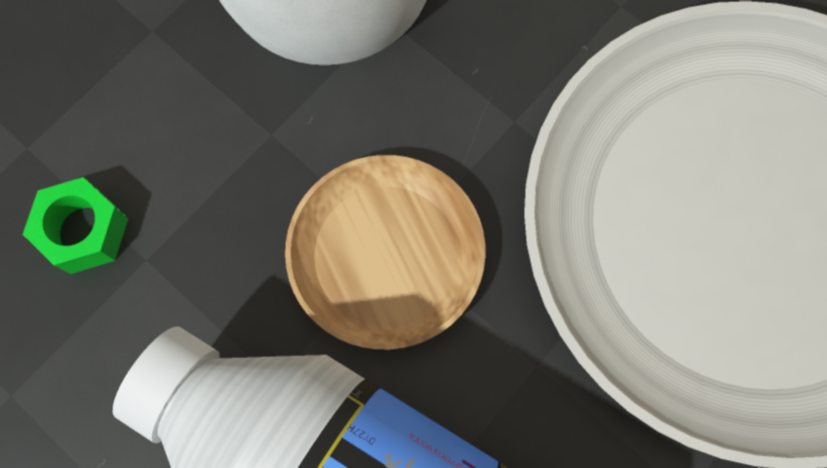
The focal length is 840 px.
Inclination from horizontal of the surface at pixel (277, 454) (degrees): 3
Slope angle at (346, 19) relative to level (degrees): 88
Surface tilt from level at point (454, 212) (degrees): 43
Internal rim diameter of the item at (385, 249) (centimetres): 6.0
